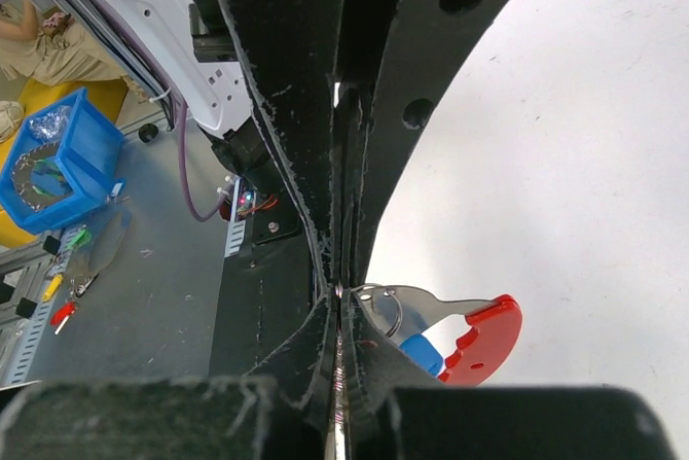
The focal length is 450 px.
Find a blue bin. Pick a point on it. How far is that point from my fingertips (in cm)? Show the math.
Where the fingertips would meet: pixel (340, 301), depth ≈ 14.9 cm
Blue bin: pixel (87, 155), depth ≈ 78.3 cm
Forward = object depth - fingertip depth = 78.3 - 14.9 = 63.4 cm
Right of the fingertips ≈ -45.4 cm
Down from the fingertips ≈ -18.1 cm
Distance = √(forward² + right² + down²) = √(63.4² + (-45.4)² + (-18.1)²) = 80.1 cm
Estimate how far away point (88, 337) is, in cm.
62.9
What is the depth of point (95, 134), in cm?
82.3
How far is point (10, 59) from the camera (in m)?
2.462
